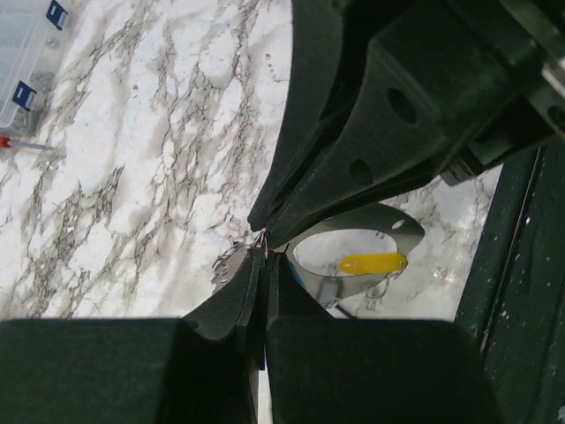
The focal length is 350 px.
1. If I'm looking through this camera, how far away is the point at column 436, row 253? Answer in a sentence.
From the viewpoint of this photo, the point at column 436, row 253 is 31.7 cm away.
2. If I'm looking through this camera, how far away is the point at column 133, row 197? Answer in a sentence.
From the viewpoint of this photo, the point at column 133, row 197 is 38.2 cm away.
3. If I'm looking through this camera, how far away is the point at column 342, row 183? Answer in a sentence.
From the viewpoint of this photo, the point at column 342, row 183 is 10.2 cm away.
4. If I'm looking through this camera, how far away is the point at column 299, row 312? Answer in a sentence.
From the viewpoint of this photo, the point at column 299, row 312 is 8.2 cm away.
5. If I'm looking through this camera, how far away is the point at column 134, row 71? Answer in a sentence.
From the viewpoint of this photo, the point at column 134, row 71 is 42.9 cm away.
